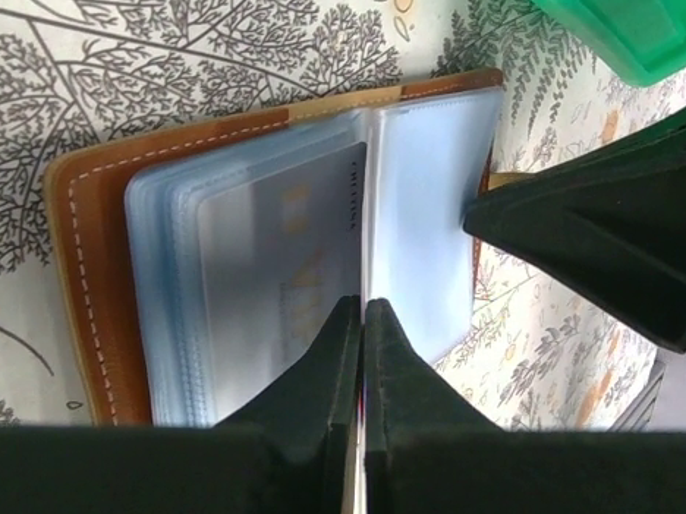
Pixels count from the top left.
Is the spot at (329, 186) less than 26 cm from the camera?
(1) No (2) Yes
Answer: 2
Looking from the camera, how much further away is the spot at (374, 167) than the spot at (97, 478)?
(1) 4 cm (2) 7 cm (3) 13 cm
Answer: 3
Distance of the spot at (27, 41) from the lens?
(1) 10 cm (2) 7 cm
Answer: 1
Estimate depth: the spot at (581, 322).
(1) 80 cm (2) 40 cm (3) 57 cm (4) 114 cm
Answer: 2
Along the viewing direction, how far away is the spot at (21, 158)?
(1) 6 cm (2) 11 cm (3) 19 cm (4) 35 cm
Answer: 2
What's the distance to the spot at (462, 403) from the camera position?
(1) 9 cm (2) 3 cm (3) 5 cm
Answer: 1
